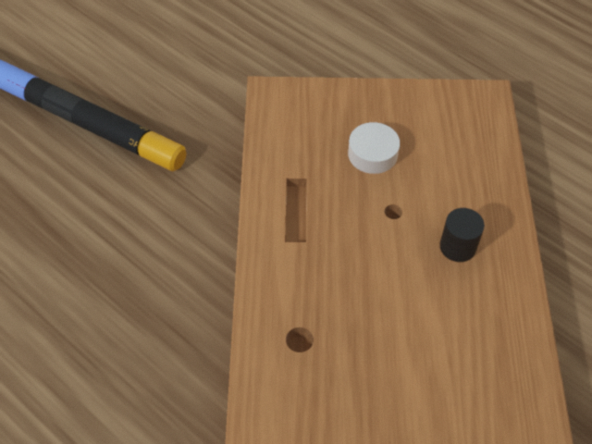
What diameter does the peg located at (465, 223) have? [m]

0.01m

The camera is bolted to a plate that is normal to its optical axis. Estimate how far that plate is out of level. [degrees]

34 deg

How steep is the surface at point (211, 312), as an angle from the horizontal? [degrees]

0 deg

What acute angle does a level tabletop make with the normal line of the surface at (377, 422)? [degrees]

90 deg

